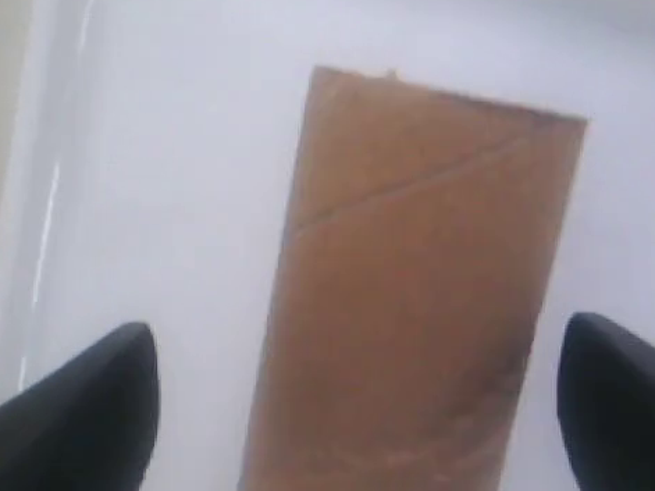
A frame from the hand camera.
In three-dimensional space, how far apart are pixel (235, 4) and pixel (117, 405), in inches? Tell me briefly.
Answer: Measured in 3D, the distance from pixel (235, 4) to pixel (117, 405) is 4.5 in.
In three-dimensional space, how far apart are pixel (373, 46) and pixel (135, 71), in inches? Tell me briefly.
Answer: Measured in 3D, the distance from pixel (373, 46) to pixel (135, 71) is 2.5 in.
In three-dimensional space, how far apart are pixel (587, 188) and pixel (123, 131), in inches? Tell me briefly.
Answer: Measured in 3D, the distance from pixel (587, 188) to pixel (123, 131) is 4.8 in.
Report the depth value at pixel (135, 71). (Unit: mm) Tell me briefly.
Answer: The range from the camera to pixel (135, 71) is 183 mm.
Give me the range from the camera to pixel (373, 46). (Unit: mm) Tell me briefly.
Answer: The distance between the lens and pixel (373, 46) is 169 mm.
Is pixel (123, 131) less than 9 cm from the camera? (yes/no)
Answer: No.
